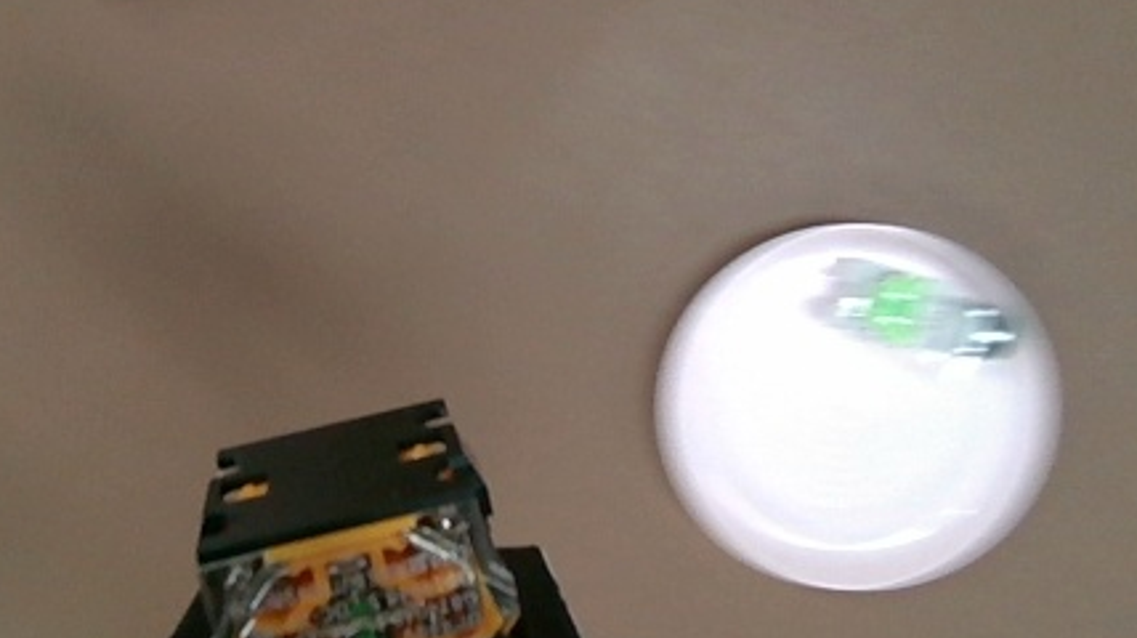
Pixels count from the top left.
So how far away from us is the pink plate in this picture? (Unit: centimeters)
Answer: 52.4
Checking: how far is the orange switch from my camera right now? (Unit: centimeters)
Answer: 12.1
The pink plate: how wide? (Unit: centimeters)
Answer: 20.6
